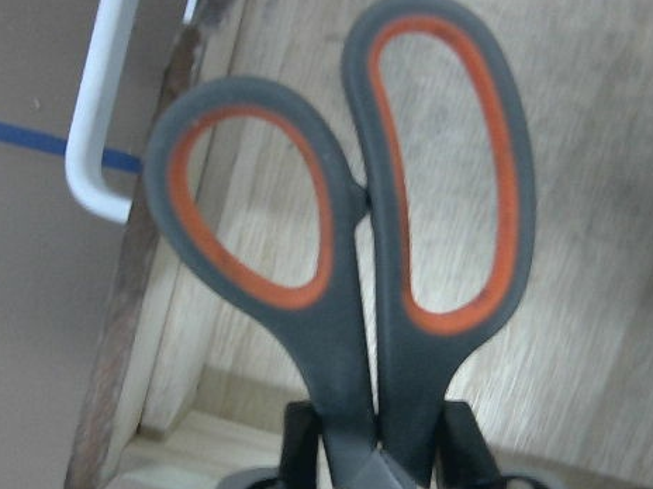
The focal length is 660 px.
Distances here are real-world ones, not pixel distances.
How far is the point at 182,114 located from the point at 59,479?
31.5 centimetres

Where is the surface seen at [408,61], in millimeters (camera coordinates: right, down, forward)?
(37, -83, 302)

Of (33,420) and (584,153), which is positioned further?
(33,420)

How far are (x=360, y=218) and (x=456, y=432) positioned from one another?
0.161ft

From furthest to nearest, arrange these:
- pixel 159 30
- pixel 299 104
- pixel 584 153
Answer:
pixel 159 30 → pixel 584 153 → pixel 299 104

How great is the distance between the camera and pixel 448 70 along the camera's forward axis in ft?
0.965

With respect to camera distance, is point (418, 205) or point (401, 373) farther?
point (418, 205)

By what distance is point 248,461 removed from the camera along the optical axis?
29.0 centimetres

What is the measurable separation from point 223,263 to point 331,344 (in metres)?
0.029

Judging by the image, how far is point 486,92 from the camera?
0.144m

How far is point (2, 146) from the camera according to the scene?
0.353 meters

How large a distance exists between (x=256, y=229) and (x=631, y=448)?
0.205 meters

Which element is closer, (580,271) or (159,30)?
(580,271)

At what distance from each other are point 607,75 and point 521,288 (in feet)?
0.603

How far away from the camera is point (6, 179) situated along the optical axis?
35.5cm

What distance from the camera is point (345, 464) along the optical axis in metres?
0.149

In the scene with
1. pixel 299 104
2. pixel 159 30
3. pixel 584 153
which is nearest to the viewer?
pixel 299 104

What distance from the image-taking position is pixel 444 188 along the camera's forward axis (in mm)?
303

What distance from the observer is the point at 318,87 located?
31.1cm

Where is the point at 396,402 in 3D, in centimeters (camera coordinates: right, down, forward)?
(1.5, 3.5, 14.2)

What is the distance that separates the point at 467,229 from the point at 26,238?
235 mm

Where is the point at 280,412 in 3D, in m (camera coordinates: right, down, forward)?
(-0.023, 0.084, 0.324)

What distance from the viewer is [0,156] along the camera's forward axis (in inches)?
13.93
